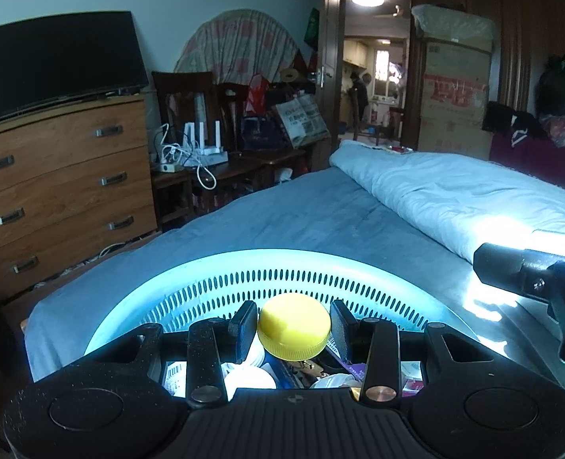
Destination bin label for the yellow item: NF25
Distance between the blue bedsheet at pixel 308,209 and pixel 429,23 please
Report lengths in inches.
Answer:
59.5
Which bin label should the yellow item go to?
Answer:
The yellow item should go to the bin labelled NF25.
Is pixel 345,206 out past 80 in from the camera? (yes/no)
Answer:
no
Which sits in front relative to the camera, the yellow ridged cap at pixel 294,333 or the light blue slotted basket at pixel 288,261?
Answer:
yellow ridged cap
What is the distance between the camera and the wooden dresser at pixel 63,186 in inches?
Answer:
33.1
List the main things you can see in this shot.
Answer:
I can see a light blue basket of small items, a round yellow object held by a black gripper, a bed with a pale blue duvet, a wooden chest of drawers, a TV, a white router and wooden chairs.
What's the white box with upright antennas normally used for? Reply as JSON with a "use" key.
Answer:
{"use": "providing a Wi-Fi network connection"}
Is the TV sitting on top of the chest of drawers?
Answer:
Yes, the TV is on top of the wooden chest of drawers.
